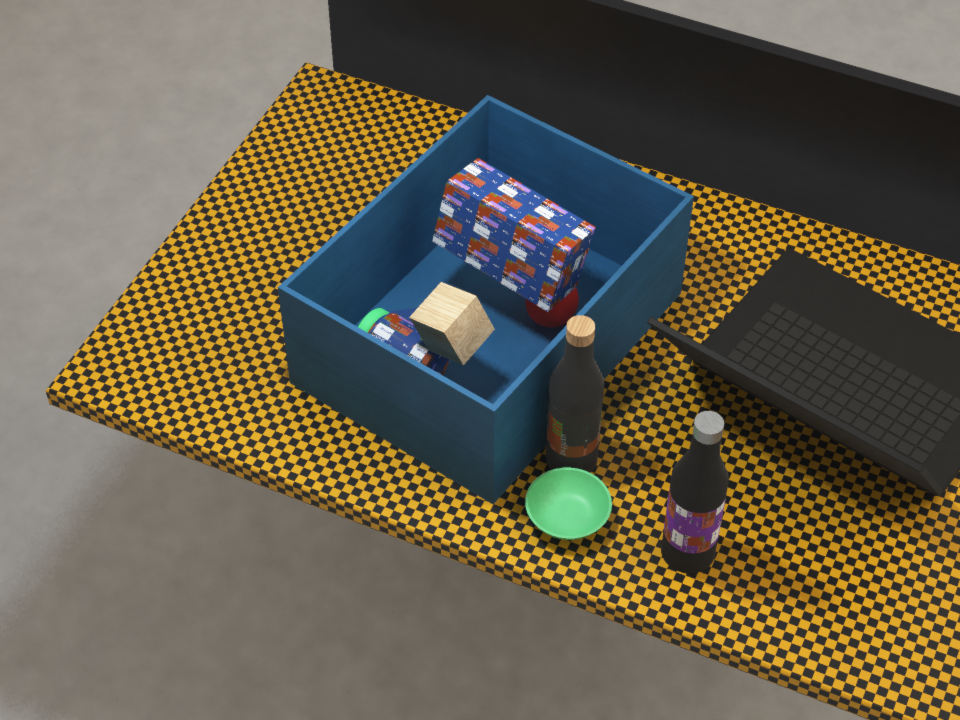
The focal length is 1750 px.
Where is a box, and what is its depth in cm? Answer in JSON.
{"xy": [513, 234], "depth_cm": 202.4}
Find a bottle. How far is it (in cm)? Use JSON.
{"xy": [696, 499], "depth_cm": 182.0}
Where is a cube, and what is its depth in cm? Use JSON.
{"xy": [452, 323], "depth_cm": 196.3}
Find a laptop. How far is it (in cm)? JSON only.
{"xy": [843, 367], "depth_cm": 209.8}
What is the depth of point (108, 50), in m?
3.704
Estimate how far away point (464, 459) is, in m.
1.958
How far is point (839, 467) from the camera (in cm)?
201.9
